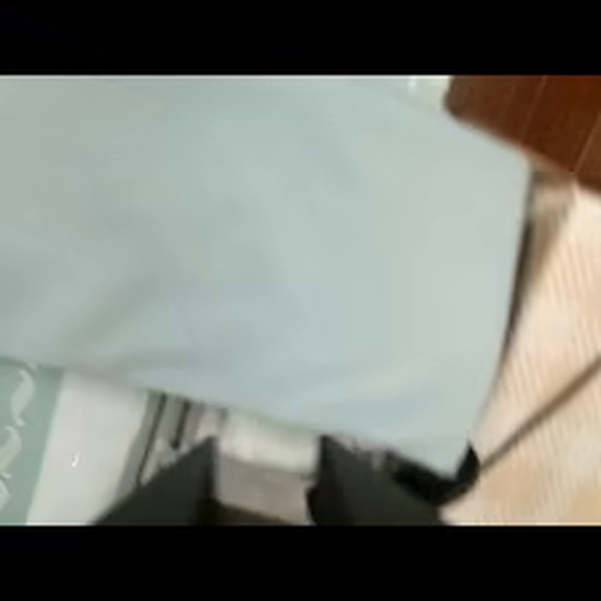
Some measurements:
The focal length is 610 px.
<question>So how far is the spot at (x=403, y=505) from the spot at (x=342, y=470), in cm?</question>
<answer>About 2.7 centimetres.</answer>
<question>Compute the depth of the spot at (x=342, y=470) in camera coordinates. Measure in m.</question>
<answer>0.166 metres, roughly.</answer>
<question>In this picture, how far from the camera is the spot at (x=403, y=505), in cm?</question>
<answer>About 14.2 centimetres from the camera.</answer>
